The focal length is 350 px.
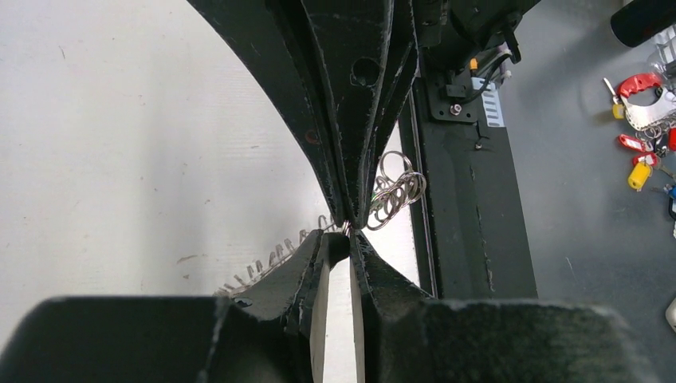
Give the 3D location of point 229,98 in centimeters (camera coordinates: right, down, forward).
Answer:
(-11.9, -10.0, 36.4)

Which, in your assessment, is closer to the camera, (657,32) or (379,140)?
(379,140)

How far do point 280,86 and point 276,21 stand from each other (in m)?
0.022

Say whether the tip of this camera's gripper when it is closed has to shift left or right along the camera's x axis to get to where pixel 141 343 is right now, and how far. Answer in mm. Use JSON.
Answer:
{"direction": "left", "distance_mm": 17}

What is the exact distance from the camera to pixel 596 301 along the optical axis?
17.10 inches

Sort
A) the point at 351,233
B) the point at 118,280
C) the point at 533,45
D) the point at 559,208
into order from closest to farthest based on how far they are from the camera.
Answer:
the point at 351,233 < the point at 118,280 < the point at 559,208 < the point at 533,45

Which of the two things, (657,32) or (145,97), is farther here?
(657,32)

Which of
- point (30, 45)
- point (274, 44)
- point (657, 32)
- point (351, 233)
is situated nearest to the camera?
point (274, 44)

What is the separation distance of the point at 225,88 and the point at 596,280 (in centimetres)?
51.1

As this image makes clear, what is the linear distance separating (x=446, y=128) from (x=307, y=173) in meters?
0.191

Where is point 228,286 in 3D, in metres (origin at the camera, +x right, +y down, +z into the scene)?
(-0.105, 0.085, 0.318)

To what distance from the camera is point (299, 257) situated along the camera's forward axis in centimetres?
10.8

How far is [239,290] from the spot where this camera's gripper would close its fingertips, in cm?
20.7

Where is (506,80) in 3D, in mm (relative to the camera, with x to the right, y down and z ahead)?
(232, -160, 486)

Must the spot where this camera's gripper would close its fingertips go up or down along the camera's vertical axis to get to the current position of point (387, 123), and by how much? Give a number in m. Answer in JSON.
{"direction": "up", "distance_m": 0.049}

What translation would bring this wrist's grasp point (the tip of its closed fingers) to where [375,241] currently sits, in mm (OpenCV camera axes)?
(37, 32, 220)

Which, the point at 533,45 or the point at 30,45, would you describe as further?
the point at 533,45

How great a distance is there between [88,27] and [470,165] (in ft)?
1.452

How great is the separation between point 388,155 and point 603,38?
0.472 m

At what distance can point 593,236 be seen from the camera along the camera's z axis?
0.459 meters

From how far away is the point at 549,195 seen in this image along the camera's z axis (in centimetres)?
45.6

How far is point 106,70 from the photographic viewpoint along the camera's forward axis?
1.102ft

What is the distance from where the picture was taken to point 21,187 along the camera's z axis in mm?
292

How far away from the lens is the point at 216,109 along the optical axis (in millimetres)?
357

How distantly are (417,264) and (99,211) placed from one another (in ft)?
1.035

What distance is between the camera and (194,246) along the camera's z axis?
0.319 metres

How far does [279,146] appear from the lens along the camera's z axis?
0.366 m
